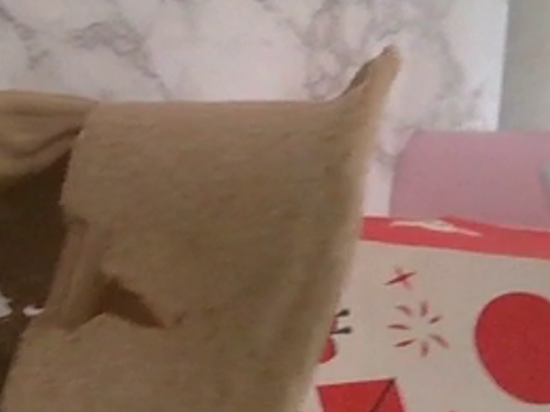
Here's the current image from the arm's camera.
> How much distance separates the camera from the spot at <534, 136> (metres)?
0.492 m
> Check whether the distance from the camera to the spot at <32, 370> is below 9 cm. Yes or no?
no
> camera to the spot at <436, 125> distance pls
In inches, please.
21.9 in
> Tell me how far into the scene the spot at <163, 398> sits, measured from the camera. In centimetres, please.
12.5 cm
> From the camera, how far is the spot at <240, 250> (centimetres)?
12.4 cm
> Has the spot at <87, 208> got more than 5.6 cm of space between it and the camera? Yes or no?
yes
